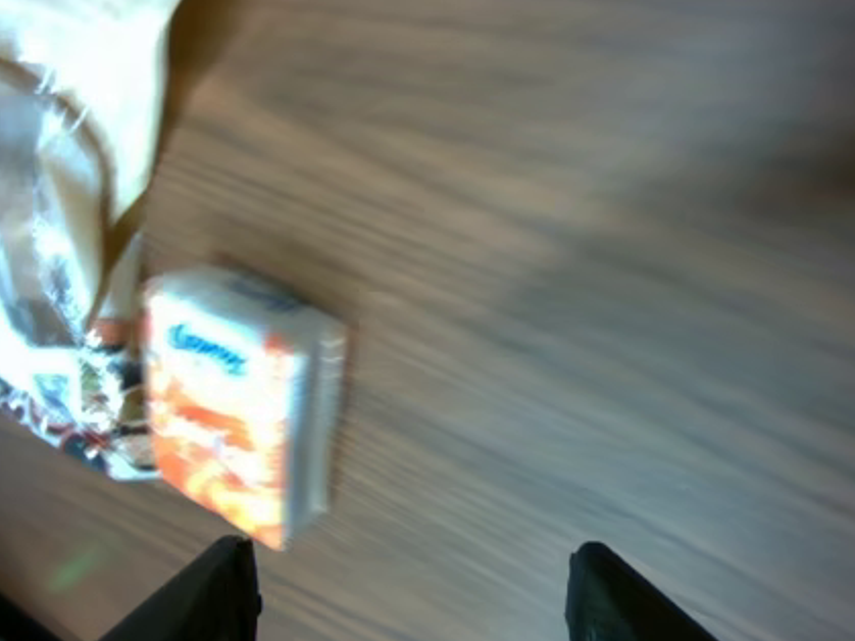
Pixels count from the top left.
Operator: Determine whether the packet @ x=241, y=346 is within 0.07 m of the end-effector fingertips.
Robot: No.
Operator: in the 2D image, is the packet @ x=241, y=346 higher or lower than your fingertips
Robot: Higher.
